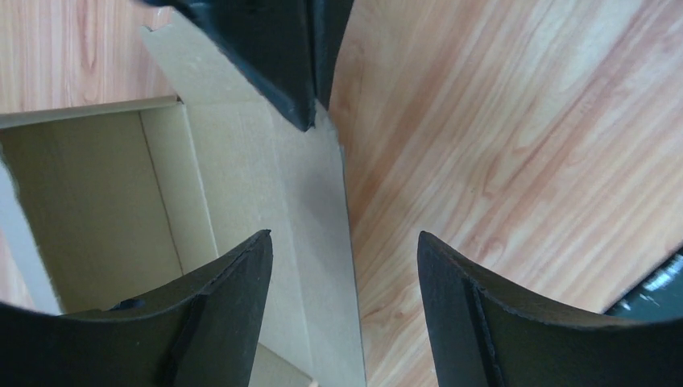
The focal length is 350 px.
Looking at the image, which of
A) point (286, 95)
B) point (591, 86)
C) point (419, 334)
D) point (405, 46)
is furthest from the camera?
point (419, 334)

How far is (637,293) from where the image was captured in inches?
6.06

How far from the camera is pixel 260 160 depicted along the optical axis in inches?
8.13

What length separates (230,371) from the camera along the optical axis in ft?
0.315

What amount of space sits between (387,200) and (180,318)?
137 millimetres

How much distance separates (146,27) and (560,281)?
0.274 metres

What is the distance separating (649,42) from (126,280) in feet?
0.953

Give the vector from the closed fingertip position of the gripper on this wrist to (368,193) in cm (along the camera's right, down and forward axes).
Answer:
(1.3, -1.9, 4.5)

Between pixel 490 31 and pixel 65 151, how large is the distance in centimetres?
22.1

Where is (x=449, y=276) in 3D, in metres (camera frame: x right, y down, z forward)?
(0.030, 0.024, 0.103)

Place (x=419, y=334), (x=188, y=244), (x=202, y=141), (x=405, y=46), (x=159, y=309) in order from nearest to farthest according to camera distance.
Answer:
(x=159, y=309) → (x=405, y=46) → (x=419, y=334) → (x=202, y=141) → (x=188, y=244)

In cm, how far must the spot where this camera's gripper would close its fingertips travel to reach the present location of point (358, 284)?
7.9

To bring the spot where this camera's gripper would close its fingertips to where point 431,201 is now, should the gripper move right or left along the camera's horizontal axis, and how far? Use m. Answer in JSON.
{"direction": "right", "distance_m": 0.045}

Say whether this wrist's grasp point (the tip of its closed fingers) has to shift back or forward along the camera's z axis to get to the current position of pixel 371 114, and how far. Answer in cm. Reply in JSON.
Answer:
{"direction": "forward", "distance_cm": 3.0}

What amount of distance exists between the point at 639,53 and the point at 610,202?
2.33 inches

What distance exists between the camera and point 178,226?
251 mm

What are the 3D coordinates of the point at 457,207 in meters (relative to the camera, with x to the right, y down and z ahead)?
(0.055, 0.006, 0.176)

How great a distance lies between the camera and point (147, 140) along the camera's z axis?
23.0cm

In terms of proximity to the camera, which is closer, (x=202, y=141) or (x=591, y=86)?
(x=591, y=86)

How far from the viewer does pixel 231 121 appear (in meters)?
0.210

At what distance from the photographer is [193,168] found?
244mm

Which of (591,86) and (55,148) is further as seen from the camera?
(55,148)

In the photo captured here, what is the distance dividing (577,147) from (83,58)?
326 millimetres

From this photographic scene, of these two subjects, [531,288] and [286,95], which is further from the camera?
[531,288]

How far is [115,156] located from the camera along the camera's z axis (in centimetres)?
21.2

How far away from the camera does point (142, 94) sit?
244 millimetres

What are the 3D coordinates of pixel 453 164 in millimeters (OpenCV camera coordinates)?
(52, -16, 170)
